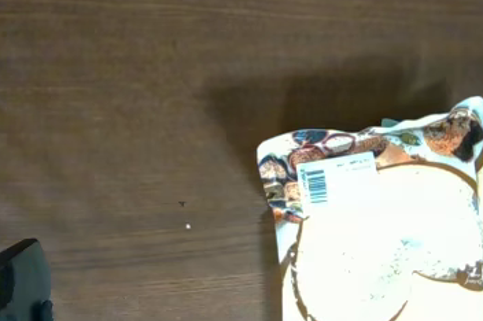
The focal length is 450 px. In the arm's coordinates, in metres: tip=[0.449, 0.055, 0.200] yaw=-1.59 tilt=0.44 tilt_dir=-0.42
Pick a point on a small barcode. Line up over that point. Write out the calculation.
Small barcode: pixel (314, 176)
Going straight down, the gripper lands at: (211, 138)
Offset right in the image ≈ 0.062 m
Offset up in the image ≈ -0.020 m
Image right, in the arm's axes = (cos(yaw), sin(yaw)) = (cos(-1.59), sin(-1.59)) = (-0.019, -1.000)
Image up, in the arm's axes = (-sin(yaw), cos(yaw)) = (1.000, -0.019)
Move = offset right * image right + offset up * image up = 0.062 * (-0.019, -1.000) + (-0.020) * (1.000, -0.019) = (-0.021, -0.062) m
Goal = tip + move = (0.449, 0.055) + (-0.021, -0.062) = (0.428, -0.007) m
Length of the move = sqrt((-0.021)^2 + (-0.062)^2) = 0.065 m
Lined up before moving (within 0.02 m)? 0.065 >= 0.02, so no
